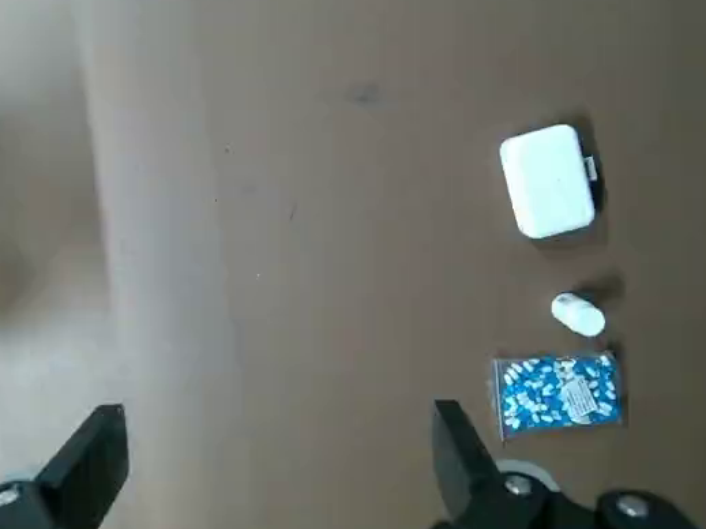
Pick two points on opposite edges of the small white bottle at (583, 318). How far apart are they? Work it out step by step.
Physical span ≈ 5.8 cm
Edges: (554, 301), (602, 329)
Span in the image = √((602 - 554)² + (329 - 301)²) = 56 px
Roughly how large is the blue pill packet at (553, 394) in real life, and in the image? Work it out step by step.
Physical span ≈ 13.9 cm
Edges: (495, 399), (621, 390)
Span in the image = √((621 - 495)² + (399 - 390)²) = 126 px
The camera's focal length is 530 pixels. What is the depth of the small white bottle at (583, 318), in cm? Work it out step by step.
Depth = focal length × physical span / span in the image = 530 × 5.8 / 56 = 54.9 cm
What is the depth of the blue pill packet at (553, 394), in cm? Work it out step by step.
Depth = focal length × physical span / span in the image = 530 × 13.9 / 126 = 58.5 cm
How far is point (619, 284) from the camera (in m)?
0.575
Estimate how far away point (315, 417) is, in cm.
60.0
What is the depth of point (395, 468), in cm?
60.2
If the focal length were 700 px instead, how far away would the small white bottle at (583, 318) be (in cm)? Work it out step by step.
Depth = focal length × physical span / span in the image = 700 × 5.8 / 56 = 72.5 cm
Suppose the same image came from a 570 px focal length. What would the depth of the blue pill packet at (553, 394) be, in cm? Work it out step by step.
Depth = focal length × physical span / span in the image = 570 × 13.9 / 126 = 62.9 cm
